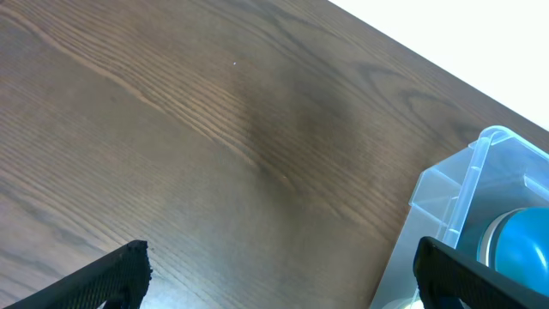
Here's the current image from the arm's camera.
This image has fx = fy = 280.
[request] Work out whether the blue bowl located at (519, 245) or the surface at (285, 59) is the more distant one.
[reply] I think the surface at (285, 59).
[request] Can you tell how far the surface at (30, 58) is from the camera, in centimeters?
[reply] I'd say 38.8 centimeters.
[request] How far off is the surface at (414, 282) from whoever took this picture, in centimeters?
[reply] Looks like 31.1 centimeters.
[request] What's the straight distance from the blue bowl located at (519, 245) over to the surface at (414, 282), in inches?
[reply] Roughly 5.7 inches.
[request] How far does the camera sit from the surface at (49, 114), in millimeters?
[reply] That's 371 millimeters.
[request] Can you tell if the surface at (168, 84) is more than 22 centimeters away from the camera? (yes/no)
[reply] yes
